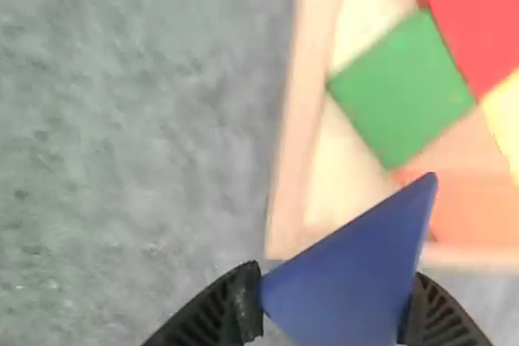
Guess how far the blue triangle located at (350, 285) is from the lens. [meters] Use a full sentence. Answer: Seen from the camera, the blue triangle located at (350, 285) lies at a depth of 0.12 meters.
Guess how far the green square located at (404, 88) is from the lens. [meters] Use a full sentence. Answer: Seen from the camera, the green square located at (404, 88) lies at a depth of 0.15 meters.
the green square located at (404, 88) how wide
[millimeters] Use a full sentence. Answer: Width-wise, the green square located at (404, 88) comes in at 37 millimeters.
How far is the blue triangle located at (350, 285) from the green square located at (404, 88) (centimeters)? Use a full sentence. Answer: The actual distance between the blue triangle located at (350, 285) and the green square located at (404, 88) is close to 7 centimeters.
